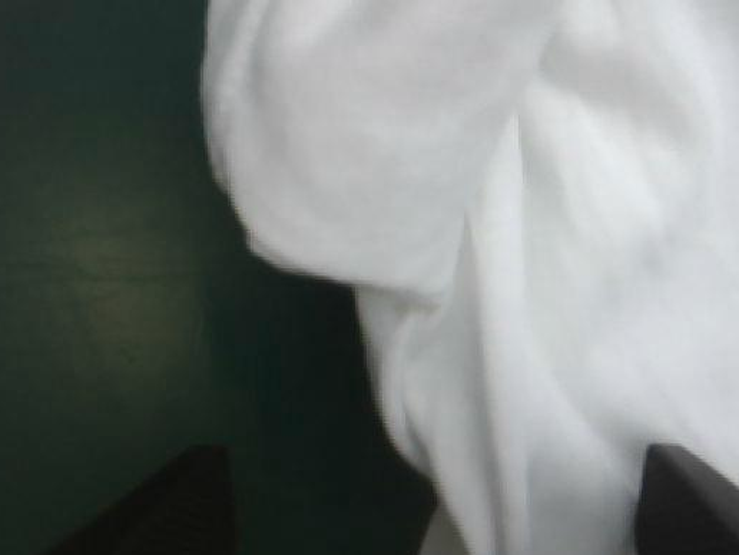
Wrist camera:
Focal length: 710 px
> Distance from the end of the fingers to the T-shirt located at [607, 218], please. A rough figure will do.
~5 centimetres
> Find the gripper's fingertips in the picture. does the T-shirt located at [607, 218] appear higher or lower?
higher
